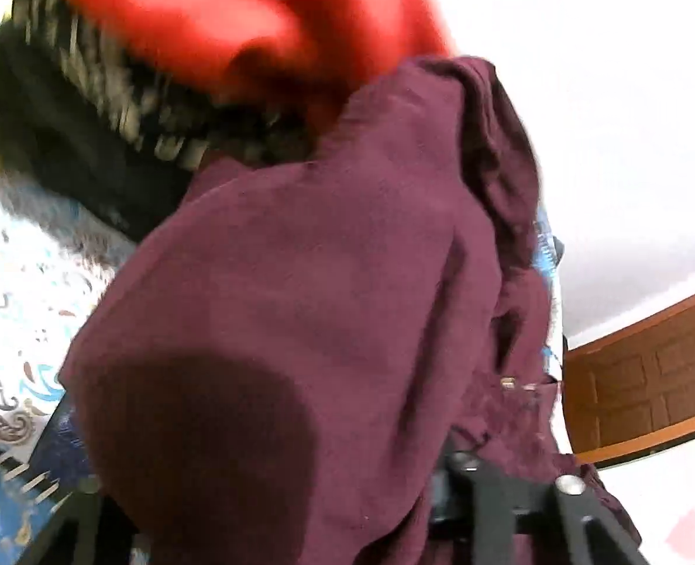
How far into the scene is point [98, 52], counting from the camera? Give it in centimetres. Format: JSON
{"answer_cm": 8.8}
which of point [221, 544] and point [545, 54] does the camera see from farther away
Format: JSON
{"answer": "point [545, 54]"}
how much farther is point [534, 358] compared to point [184, 99]
Give it in centimetres. Format: JSON
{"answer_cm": 12.1}
how far apart point [583, 233] and point [184, 99]
Give it in centimetres. Format: JSON
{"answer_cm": 175.4}
